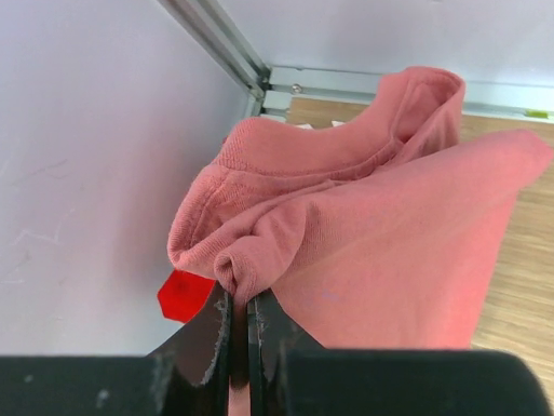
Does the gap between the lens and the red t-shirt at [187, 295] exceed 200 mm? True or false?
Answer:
True.
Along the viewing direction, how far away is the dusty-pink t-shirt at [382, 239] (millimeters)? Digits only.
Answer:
190
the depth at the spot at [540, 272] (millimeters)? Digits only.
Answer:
373
